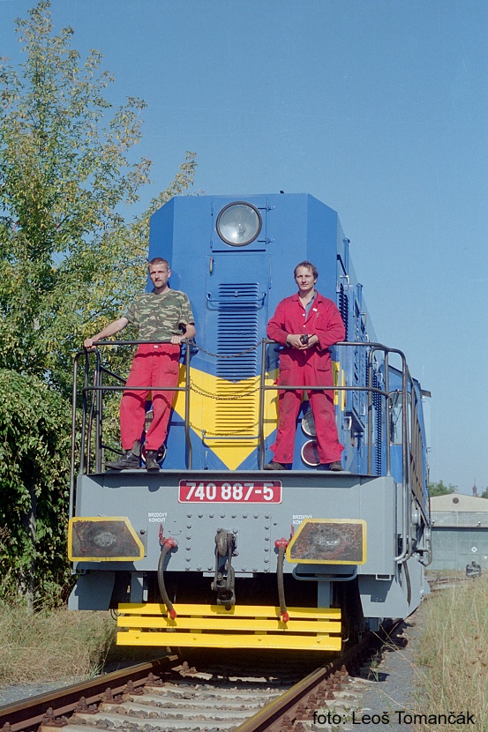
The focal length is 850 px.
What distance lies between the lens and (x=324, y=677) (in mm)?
6117

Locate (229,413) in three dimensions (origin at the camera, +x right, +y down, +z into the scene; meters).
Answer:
(-0.11, 0.38, 6.88)

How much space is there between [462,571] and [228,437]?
2996 centimetres

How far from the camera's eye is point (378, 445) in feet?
31.2

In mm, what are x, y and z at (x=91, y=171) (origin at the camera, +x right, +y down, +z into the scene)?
(-2261, -2882, 12570)

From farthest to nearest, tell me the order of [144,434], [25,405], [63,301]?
[63,301], [25,405], [144,434]

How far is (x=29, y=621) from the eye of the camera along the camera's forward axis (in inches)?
309

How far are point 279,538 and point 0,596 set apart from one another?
4190mm

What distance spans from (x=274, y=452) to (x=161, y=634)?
5.04 feet

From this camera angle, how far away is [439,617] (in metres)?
9.72

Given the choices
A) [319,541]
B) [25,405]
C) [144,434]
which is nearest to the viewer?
[319,541]

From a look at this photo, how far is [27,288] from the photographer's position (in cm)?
1145

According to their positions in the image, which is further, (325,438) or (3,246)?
(3,246)

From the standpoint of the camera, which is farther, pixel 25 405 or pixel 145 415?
pixel 25 405

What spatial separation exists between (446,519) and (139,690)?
148 feet

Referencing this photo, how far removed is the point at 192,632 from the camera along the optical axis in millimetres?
6090

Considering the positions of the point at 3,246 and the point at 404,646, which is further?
the point at 3,246

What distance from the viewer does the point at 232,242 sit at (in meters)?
7.34

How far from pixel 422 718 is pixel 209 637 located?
5.61 feet

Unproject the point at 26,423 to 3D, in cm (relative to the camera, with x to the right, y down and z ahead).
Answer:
(-237, 63, 923)

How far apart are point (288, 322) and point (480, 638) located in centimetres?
291

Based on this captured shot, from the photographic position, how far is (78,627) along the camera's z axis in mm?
8039

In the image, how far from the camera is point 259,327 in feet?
23.3
